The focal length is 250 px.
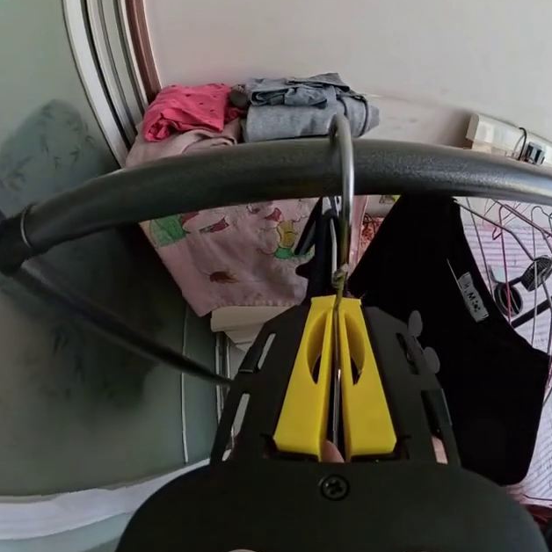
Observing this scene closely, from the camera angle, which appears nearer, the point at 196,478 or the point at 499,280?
the point at 196,478

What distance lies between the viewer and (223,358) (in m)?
1.235

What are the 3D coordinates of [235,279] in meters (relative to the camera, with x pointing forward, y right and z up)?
(0.800, -0.132, -0.011)

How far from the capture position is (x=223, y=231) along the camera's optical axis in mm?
668

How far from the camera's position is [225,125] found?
539 millimetres

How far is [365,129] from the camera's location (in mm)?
468

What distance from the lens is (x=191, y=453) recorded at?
77.8cm

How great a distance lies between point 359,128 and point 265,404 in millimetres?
565

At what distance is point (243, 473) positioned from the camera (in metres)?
0.048

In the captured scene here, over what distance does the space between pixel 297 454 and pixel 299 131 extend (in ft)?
1.865

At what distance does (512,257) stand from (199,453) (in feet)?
5.600

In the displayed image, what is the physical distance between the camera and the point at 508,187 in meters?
0.090

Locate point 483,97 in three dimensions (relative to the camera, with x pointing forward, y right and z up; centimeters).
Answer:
(54.0, 69.0, 67.9)

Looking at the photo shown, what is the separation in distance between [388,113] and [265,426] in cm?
91.9

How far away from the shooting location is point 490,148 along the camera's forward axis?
650 mm

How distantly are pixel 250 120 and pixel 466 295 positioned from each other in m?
0.530

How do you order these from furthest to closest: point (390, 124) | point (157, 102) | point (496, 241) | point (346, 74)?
point (496, 241), point (390, 124), point (346, 74), point (157, 102)

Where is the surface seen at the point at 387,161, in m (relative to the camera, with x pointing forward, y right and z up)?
(0.095, 0.046, 0.051)

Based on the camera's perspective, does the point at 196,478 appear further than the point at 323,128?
No

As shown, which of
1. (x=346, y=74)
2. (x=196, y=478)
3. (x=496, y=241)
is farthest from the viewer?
(x=496, y=241)

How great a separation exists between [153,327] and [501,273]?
1.412 metres

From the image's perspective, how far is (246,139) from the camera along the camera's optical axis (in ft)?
1.697
